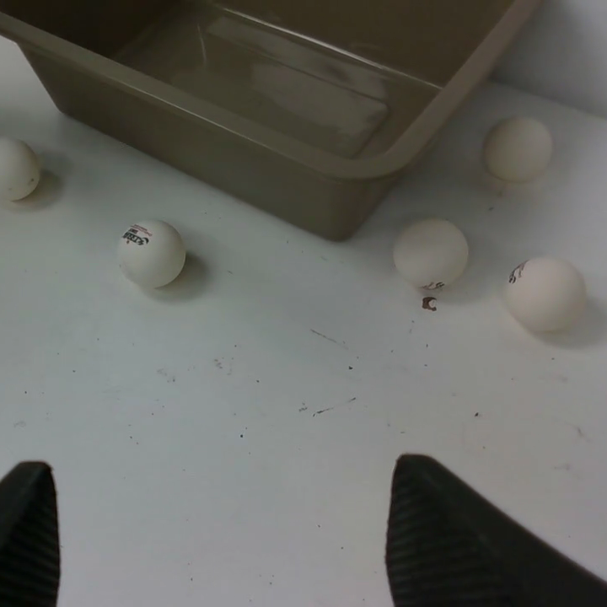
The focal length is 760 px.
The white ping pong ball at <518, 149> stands four centimetres high.
